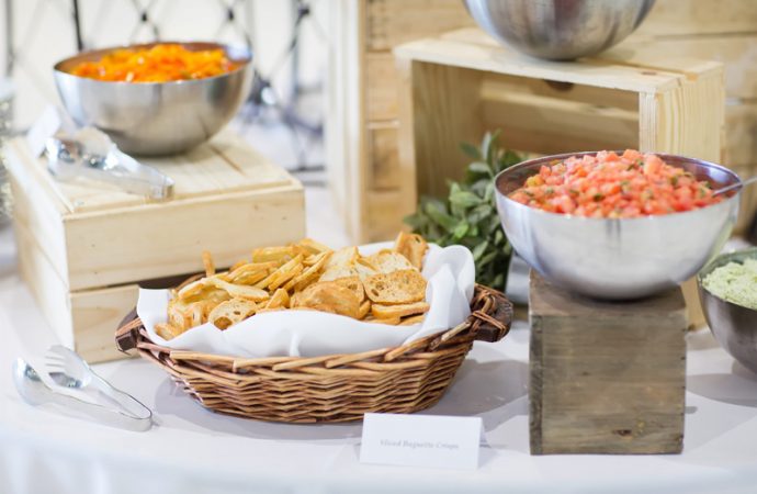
At what distance from the camera does the folded white cloth located at 328,325 appear? 5.6 feet.
How far into the scene is the spot at pixel 510,397, counting from the camera? 6.0 feet.
Tell me the distance between the camera and the wicker basket located at 327,374. 5.5 feet.
